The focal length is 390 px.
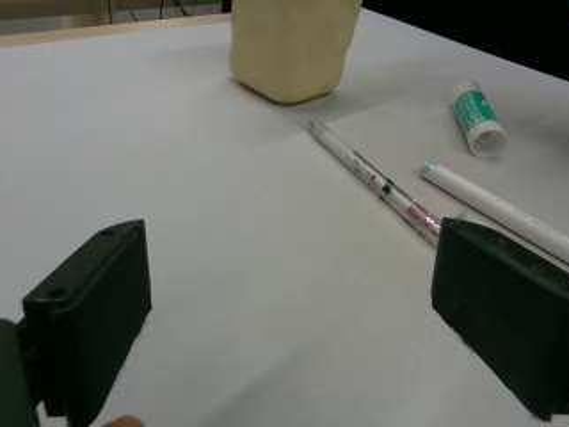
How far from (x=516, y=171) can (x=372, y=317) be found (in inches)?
7.94

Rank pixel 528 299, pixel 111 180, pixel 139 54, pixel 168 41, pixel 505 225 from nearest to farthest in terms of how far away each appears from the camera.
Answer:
1. pixel 528 299
2. pixel 111 180
3. pixel 505 225
4. pixel 139 54
5. pixel 168 41

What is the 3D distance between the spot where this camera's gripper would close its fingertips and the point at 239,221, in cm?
10.3

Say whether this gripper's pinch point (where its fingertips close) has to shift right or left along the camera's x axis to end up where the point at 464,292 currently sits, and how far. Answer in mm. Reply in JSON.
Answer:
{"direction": "right", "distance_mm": 39}

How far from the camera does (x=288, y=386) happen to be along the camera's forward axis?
14.7 cm

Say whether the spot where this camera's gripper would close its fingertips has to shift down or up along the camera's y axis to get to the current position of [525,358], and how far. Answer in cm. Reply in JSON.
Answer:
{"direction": "down", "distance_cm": 2.0}

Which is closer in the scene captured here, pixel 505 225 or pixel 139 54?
pixel 505 225

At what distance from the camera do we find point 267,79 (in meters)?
0.314

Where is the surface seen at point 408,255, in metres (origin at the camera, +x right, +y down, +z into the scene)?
(0.067, 0.023, 0.214)

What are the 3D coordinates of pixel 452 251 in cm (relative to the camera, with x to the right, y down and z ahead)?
(4.1, 0.9, 9.6)

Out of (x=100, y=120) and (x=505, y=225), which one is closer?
(x=505, y=225)

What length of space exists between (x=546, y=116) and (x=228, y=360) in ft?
1.325

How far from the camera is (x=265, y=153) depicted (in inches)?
10.61

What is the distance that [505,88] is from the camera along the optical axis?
1.452ft

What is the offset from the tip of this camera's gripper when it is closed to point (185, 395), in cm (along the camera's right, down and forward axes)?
(-3.8, 5.9, 2.4)

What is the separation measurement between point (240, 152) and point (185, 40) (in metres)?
0.231

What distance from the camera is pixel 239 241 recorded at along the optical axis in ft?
0.662

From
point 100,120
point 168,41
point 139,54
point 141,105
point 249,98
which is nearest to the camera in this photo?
point 100,120

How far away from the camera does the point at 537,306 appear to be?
0.074 metres

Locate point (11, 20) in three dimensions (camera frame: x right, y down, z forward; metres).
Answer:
(-0.986, -0.698, 1.325)

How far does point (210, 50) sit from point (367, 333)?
1.127 ft

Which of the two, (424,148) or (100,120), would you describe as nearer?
(100,120)

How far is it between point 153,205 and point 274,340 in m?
0.103

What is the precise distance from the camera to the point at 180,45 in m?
0.407

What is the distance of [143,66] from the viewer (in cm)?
35.2

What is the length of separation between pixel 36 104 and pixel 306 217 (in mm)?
218

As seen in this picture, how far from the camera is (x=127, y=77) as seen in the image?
33.0 cm
